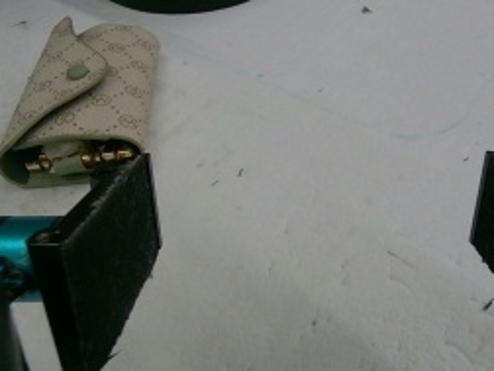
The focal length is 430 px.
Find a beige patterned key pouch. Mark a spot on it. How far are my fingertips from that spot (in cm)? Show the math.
Where the fingertips would meet: at (315, 226), depth ≈ 11.2 cm
Beige patterned key pouch: at (81, 114), depth ≈ 18.9 cm
Forward = object depth - fingertip depth = 18.9 - 11.2 = 7.7 cm
Right of the fingertips ≈ -9.8 cm
Down from the fingertips ≈ -4.5 cm
Distance = √(forward² + right² + down²) = √(7.7² + (-9.8)² + (-4.5)²) = 13.3 cm
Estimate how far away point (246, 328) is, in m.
0.148
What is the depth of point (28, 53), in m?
0.275
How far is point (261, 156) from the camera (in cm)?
20.6
